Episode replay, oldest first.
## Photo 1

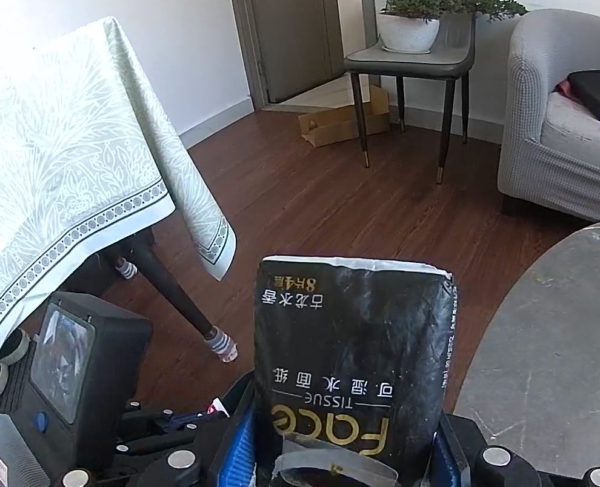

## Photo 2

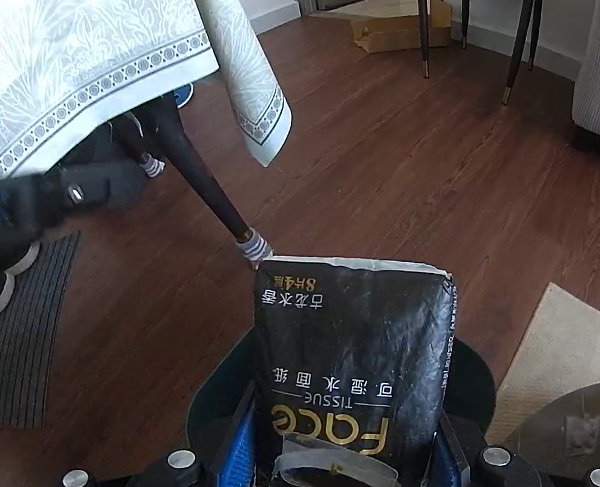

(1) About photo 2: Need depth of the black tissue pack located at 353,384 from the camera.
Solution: Around 3.4 inches.
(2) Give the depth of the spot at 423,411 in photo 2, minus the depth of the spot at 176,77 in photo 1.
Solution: -66.2 inches.
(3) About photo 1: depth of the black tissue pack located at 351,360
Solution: Around 3.3 inches.
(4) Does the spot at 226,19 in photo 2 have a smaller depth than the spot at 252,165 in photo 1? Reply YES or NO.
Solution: YES.
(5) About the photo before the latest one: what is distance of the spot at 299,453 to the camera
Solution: Around 3.4 inches.
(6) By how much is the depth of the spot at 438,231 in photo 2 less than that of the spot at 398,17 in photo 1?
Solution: 13.2 inches.
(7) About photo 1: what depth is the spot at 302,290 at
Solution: Around 3.6 inches.
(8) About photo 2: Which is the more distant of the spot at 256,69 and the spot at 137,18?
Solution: The spot at 256,69.
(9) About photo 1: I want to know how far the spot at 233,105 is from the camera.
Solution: Around 83.3 inches.
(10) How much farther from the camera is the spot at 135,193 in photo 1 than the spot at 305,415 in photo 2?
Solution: 14.1 inches.
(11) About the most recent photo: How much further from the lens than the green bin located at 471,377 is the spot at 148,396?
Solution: Around 12.5 inches.
